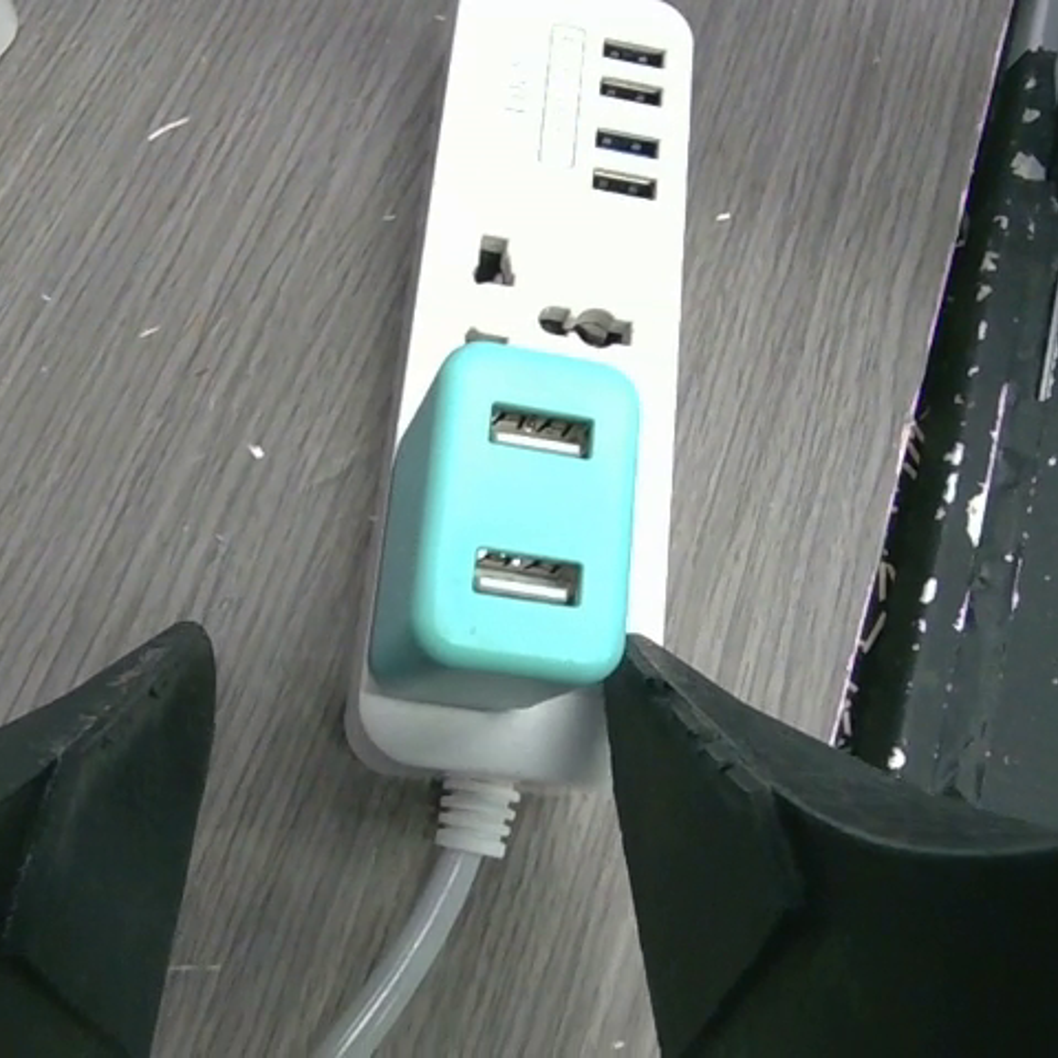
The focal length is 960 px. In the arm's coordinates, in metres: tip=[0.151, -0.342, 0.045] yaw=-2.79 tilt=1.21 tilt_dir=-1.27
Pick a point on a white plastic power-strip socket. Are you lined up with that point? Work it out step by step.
White plastic power-strip socket: at (563, 89)
Spot straight below the gripper: (406, 649)
Gap right in the picture ≈ 0.030 m
Gap up in the picture ≈ 0.110 m
Picture right, in the arm's axes = (cos(yaw), sin(yaw)) = (cos(-2.79), sin(-2.79)) = (-0.939, -0.344)
Picture up, in the arm's axes = (-sin(yaw), cos(yaw)) = (0.344, -0.939)
Move = gap right × picture right + gap up × picture up = 0.030 × (-0.939, -0.344) + 0.110 × (0.344, -0.939) = (0.010, -0.114) m
New position = tip + move = (0.151, -0.342) + (0.010, -0.114) = (0.161, -0.456) m
Length of the move = √(0.010² + (-0.114)²) = 0.114 m
Lined up (within 0.02 m)? 0.114 ≥ 0.02, so no
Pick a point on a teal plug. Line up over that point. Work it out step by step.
Teal plug: at (503, 567)
Spot straight below the gripper: (406, 649)
Gap right in the picture ≈ 0.007 m
Gap up in the picture ≈ 0.001 m
Picture right, in the arm's axes = (cos(yaw), sin(yaw)) = (cos(-2.79), sin(-2.79)) = (-0.939, -0.344)
Picture up, in the arm's axes = (-sin(yaw), cos(yaw)) = (0.344, -0.939)
Move = gap right × picture right + gap up × picture up = 0.007 × (-0.939, -0.344) + 0.001 × (0.344, -0.939) = (-0.006, -0.003) m
New position = tip + move = (0.151, -0.342) + (-0.006, -0.003) = (0.145, -0.345) m
Length of the move = √((-0.006)² + (-0.003)²) = 0.007 m
Lined up already (within 0.02 m)? 0.007 < 0.02, so yes
